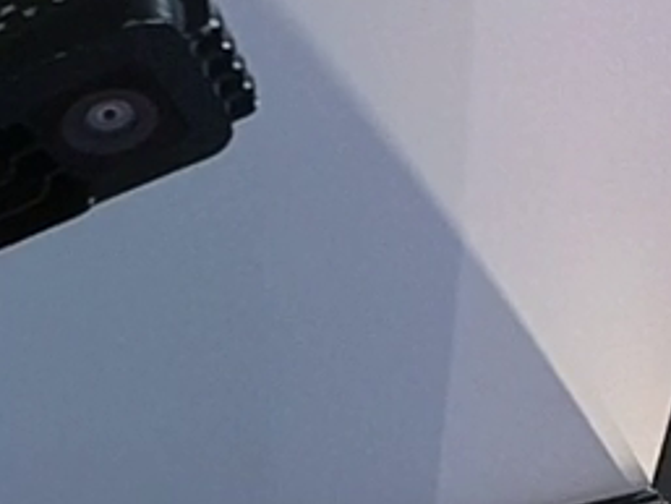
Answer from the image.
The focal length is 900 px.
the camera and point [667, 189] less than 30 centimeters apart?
No.
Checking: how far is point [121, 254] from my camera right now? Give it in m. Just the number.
0.63
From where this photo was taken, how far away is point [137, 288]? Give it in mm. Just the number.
642
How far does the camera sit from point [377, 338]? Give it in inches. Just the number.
29
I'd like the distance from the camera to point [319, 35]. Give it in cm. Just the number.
61
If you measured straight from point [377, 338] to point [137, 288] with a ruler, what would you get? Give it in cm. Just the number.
20
